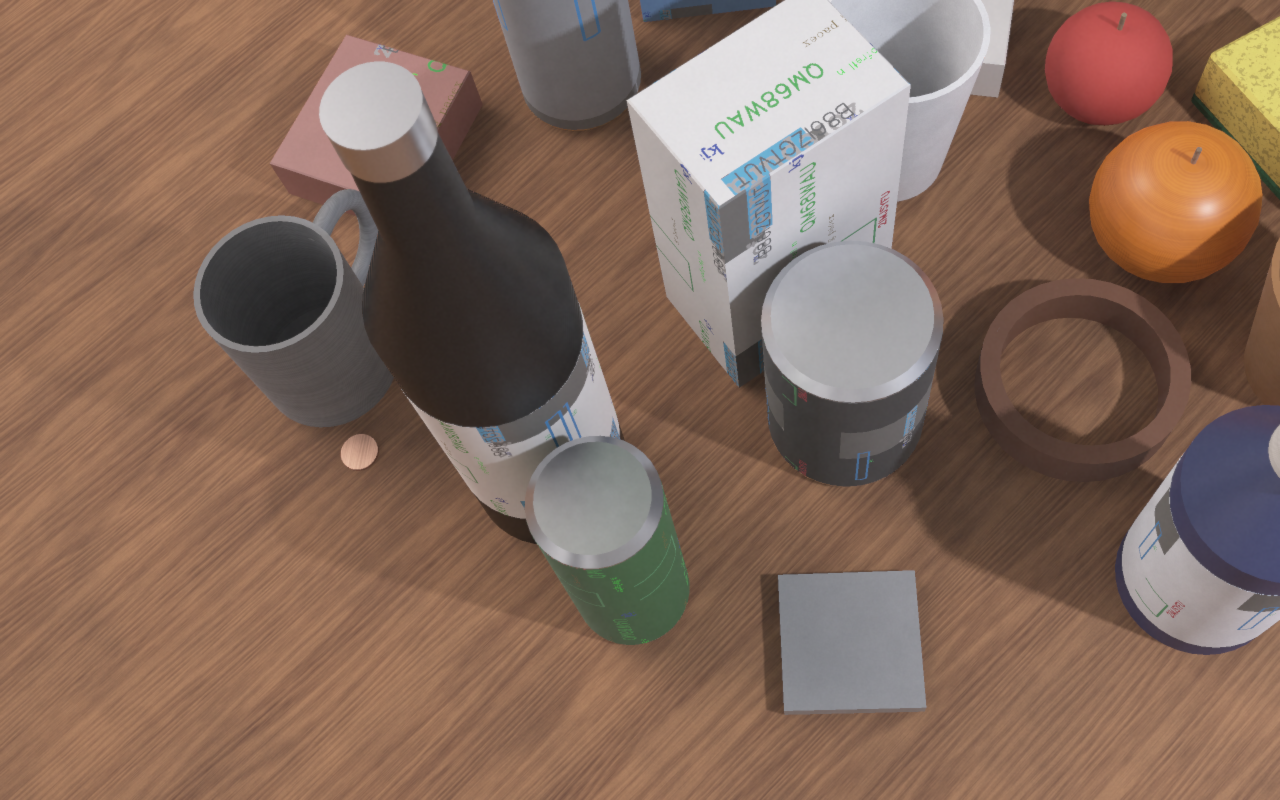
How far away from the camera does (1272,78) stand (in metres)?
0.652

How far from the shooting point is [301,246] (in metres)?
0.646

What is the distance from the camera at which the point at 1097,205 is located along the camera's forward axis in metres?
0.633

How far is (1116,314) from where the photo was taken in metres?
0.641

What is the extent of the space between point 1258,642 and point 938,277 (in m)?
0.223

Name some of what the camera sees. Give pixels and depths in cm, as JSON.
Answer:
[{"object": "tile", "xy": [851, 643], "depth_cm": 59.9}, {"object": "can", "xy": [609, 537], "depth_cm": 50.0}]

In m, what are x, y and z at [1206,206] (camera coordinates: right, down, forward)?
(0.252, -0.086, 0.601)

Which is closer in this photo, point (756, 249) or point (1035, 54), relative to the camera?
point (756, 249)

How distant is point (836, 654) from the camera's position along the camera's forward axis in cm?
59.7

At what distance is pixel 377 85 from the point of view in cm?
38.5

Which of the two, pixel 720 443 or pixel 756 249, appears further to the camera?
pixel 720 443

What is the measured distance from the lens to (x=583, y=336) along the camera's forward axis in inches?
20.31

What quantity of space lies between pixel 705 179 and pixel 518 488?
0.153m

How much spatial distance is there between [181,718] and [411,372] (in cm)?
26.0

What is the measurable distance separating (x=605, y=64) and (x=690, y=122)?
0.178 meters

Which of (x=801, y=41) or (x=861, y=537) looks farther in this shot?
(x=861, y=537)

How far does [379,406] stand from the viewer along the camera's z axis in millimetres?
682

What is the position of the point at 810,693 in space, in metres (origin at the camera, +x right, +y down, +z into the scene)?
(0.075, 0.129, 0.592)
